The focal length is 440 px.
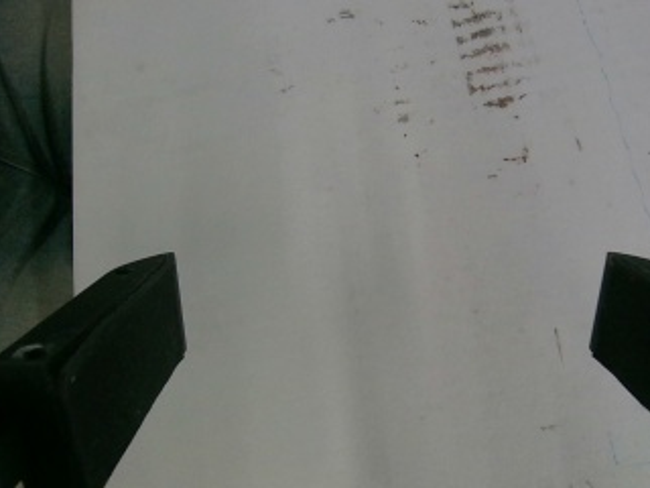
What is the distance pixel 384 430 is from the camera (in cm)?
20.7

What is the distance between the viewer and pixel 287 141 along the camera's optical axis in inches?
9.60

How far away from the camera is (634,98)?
236 millimetres

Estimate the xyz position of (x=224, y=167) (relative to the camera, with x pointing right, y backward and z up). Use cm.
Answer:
(-5.4, -24.3, 4.1)

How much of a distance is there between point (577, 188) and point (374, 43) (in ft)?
0.46

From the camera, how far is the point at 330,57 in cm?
25.4

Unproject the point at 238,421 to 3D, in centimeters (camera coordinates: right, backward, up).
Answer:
(-4.1, -21.3, -8.5)

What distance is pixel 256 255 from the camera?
23.1 centimetres

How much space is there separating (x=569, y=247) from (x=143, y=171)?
0.23 meters

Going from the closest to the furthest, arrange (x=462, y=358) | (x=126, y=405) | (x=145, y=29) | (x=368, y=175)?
(x=126, y=405), (x=462, y=358), (x=368, y=175), (x=145, y=29)

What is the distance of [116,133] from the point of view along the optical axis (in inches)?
9.93

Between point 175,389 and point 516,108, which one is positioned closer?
point 175,389

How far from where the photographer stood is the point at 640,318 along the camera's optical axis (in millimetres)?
78

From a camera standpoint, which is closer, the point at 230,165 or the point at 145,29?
the point at 230,165

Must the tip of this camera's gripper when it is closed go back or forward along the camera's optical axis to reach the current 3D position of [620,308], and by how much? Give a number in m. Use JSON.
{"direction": "back", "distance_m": 0.029}

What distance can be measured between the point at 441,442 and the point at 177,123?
21.6 cm

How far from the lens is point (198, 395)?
0.713ft

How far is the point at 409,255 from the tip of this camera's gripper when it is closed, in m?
0.12

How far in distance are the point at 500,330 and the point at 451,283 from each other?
33mm

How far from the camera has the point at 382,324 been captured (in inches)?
8.59

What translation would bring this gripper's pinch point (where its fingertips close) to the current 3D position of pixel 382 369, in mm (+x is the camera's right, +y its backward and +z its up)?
(14, -102, -54)

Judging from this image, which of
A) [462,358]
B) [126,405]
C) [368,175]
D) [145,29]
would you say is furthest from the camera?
[145,29]

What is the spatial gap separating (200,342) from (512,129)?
0.20 meters

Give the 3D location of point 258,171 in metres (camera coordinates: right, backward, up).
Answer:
(-0.035, -0.241, 0.039)

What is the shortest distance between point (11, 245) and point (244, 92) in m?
0.26

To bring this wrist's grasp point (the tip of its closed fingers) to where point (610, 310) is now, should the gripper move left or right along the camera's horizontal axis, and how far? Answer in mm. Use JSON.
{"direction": "right", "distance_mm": 43}
